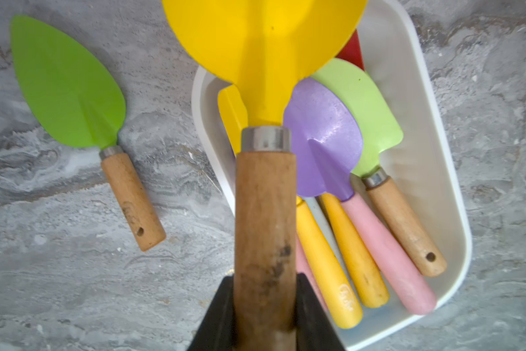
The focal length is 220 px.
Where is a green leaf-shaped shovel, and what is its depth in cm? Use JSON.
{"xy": [73, 95], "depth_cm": 18.5}
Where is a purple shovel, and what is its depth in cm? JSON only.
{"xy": [318, 119], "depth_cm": 16.6}
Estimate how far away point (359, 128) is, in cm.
16.8
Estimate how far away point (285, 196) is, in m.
0.070
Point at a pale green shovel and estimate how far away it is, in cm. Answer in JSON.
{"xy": [345, 79], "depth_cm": 16.7}
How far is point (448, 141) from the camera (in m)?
0.236
